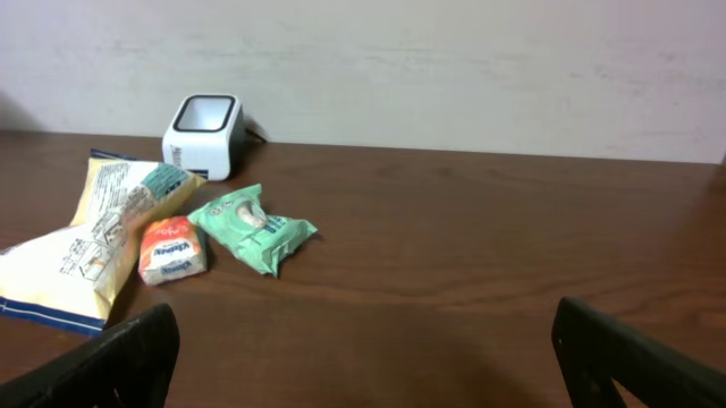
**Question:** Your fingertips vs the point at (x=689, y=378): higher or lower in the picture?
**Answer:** In the picture, the fingertips appear higher than the point at (x=689, y=378).

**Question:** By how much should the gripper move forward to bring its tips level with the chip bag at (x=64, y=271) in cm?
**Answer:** I'd say 16.0 cm.

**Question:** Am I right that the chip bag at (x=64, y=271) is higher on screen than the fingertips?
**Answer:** Yes.

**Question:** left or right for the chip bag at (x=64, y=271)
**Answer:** I'd say left.

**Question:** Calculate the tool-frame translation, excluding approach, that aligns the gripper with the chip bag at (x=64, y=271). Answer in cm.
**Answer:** It's 22.9 cm left and 9.4 cm down in the gripper's frame.

